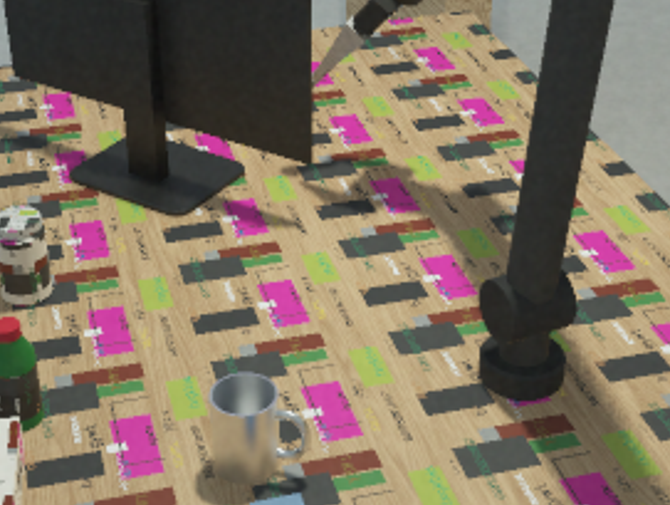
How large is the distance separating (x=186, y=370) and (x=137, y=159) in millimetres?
459

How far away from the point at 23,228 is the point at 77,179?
0.323 meters

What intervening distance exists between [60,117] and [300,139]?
0.531 m

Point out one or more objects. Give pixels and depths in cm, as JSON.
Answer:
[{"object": "monitor", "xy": [159, 23], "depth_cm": 171.9}, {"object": "bottle", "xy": [13, 375], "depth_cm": 134.0}]

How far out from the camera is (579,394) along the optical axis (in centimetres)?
144.0

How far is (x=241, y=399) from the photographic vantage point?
52.83 inches

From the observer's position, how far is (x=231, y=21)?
5.410 ft

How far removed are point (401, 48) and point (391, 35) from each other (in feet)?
0.191

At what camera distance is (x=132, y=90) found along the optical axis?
176.9 centimetres

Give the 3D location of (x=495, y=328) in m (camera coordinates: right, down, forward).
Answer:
(0.175, 0.082, 1.409)

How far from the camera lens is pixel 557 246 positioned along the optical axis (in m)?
1.334

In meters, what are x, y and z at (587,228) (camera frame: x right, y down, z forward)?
(0.338, -0.032, 1.738)

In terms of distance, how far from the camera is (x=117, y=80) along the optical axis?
5.954ft

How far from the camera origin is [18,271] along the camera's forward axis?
1549 millimetres

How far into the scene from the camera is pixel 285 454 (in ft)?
4.323
